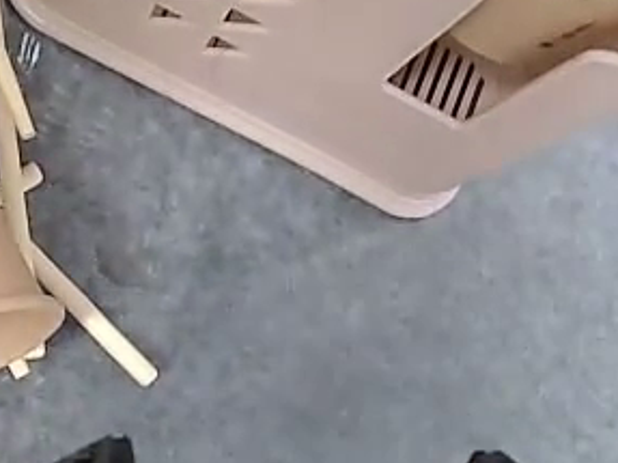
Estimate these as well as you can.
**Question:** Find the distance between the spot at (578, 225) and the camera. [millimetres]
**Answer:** 299 millimetres

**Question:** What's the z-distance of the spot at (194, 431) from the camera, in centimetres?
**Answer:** 25 centimetres

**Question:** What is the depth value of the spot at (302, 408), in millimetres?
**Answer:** 260 millimetres

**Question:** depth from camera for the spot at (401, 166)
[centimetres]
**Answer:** 26 centimetres

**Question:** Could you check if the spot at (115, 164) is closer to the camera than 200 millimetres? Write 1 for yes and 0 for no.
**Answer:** 0

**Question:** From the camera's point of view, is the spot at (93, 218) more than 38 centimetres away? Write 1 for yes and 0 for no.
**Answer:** 0

